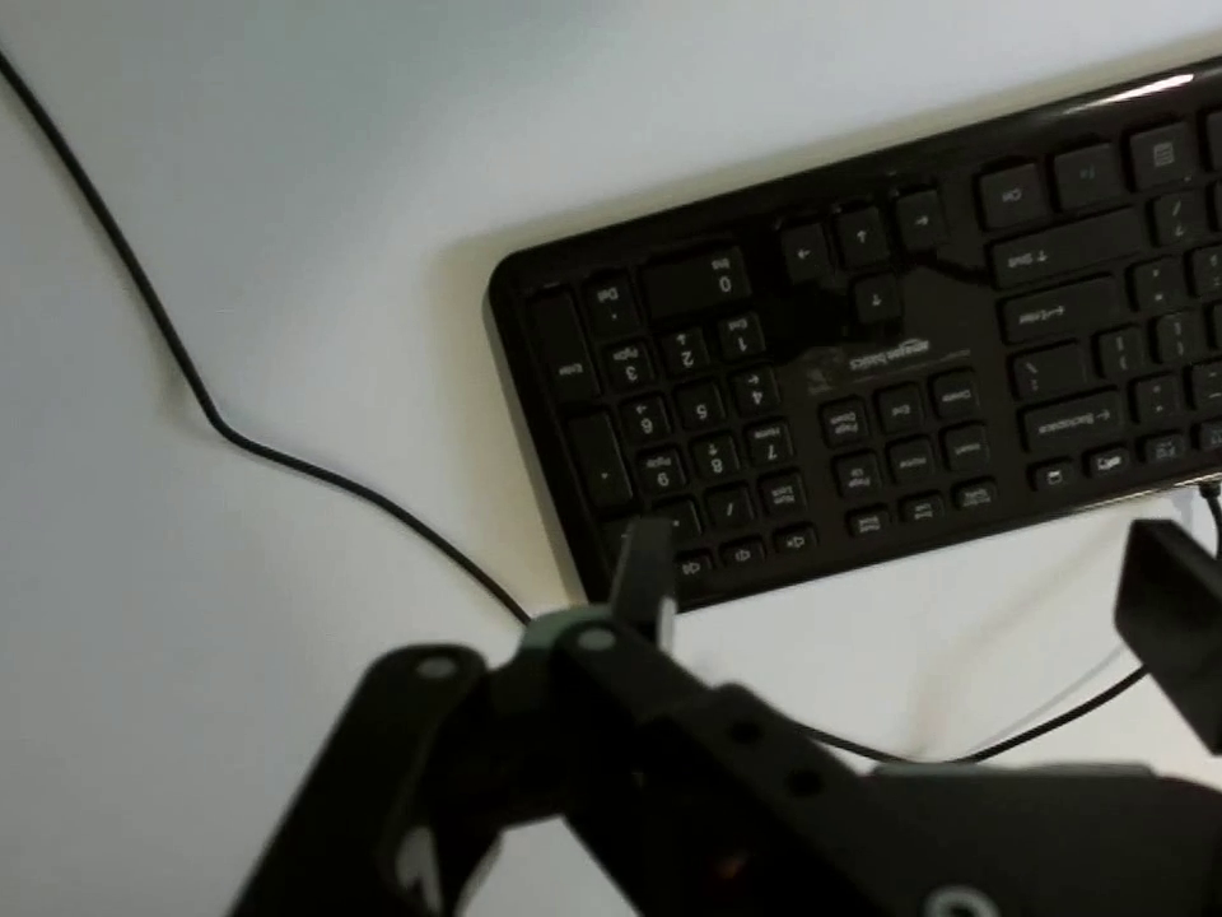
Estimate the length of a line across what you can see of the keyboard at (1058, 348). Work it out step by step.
Actual size ≈ 13.3 cm
Opposite edges: (998, 120), (1099, 503)
Apparent size = √((1099 − 998)² + (503 − 120)²) = 396 px
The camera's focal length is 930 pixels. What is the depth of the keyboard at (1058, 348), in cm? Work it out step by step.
Distance = focal length × actual size / apparent size = 930 × 13.3 / 396 = 31.2 cm
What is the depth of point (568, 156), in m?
0.300
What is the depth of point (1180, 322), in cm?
30.5
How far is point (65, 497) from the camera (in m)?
0.336
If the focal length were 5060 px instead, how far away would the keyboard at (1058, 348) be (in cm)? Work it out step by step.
Distance = focal length × actual size / apparent size = 5060 × 13.3 / 396 = 169.9 cm
